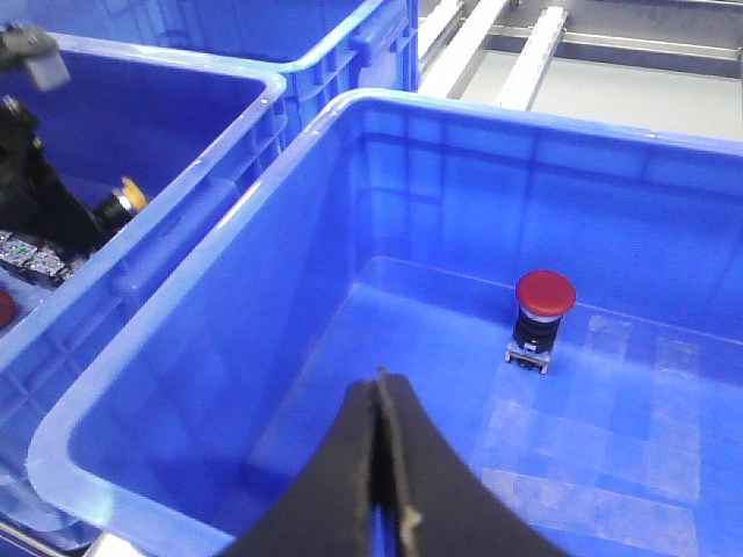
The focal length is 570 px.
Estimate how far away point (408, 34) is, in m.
0.662
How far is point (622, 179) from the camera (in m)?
0.379
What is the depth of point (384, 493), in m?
0.096
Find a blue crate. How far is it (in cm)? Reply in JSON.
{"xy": [380, 246], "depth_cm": 51.3}
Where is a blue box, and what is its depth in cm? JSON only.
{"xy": [331, 46], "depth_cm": 48.7}
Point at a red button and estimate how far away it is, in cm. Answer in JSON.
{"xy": [546, 293], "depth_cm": 38.4}
